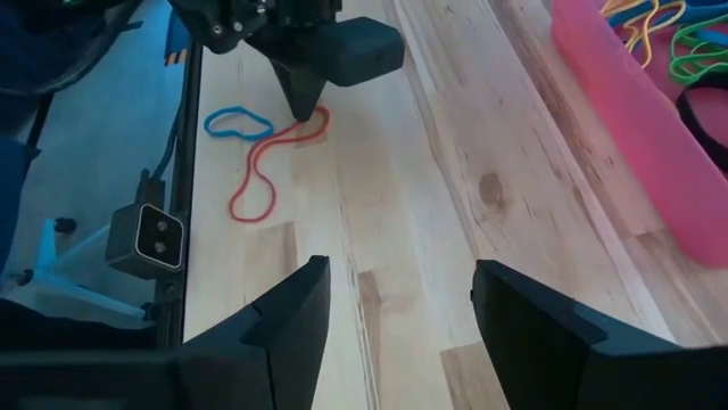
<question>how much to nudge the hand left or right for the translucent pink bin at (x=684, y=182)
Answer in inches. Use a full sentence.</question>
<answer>The left/right gap between the gripper fingers and the translucent pink bin at (x=684, y=182) measures 6.4 inches to the right.</answer>
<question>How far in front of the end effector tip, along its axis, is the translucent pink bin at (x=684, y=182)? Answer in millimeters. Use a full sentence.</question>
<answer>Depth-wise, along the approach, the translucent pink bin at (x=684, y=182) lies in front of the fingers by 100 millimeters.</answer>
